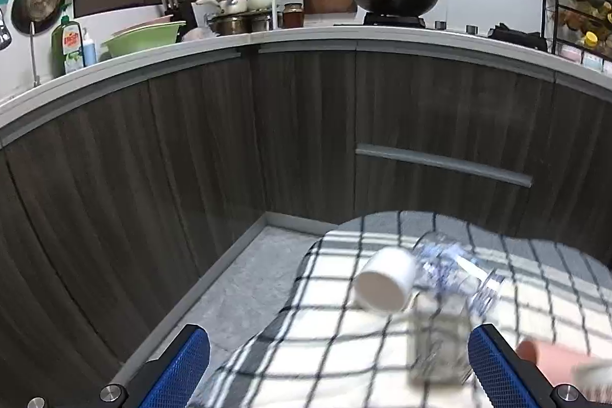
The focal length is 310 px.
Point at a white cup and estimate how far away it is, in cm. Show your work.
Position in the image: (383, 286)
Edges: (375, 310), (394, 246)
Apparent size = √((394 - 375)² + (310 - 246)²) = 67 px
True size ≈ 8.2 cm
Depth = focal length · true size / apparent size = 310 · 8.2 / 67 = 37.9 cm
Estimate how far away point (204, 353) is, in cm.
10.1
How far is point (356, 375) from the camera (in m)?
0.31
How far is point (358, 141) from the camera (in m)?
0.99
